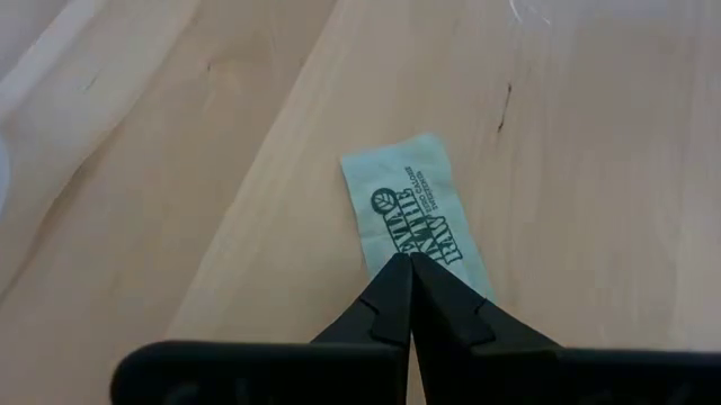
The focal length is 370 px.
> Is the light green Stevia packet at 408,203 less than 5 centimetres away from where the picture was taken? Reply YES or NO.
NO.
> please estimate depth for the spot at 97,209
Give it in centimetres. Write numbers in words.
Eleven centimetres.
> Along the viewing direction, how far away is the spot at 21,318? Give it in centimetres. Write numbers in words.
Ten centimetres.
> At what distance from the camera does the spot at 309,164 appear? Give it in centimetres. Write numbers in words.
Twelve centimetres.
> What's the camera's distance to the spot at 321,237? Give it in centimetres. Write numbers in words.
Eleven centimetres.
> Find the depth of the spot at 563,258. Give it in centimetres. Write numbers in words.
Twelve centimetres.
> Give the depth of the spot at 353,167 relative to the camera. Give it in centimetres. Write numbers in words.
Twelve centimetres.
> Tell me the distance between the light green Stevia packet at 408,203 and the spot at 21,318. Give it in centimetres. Write numbers in words.
Twelve centimetres.
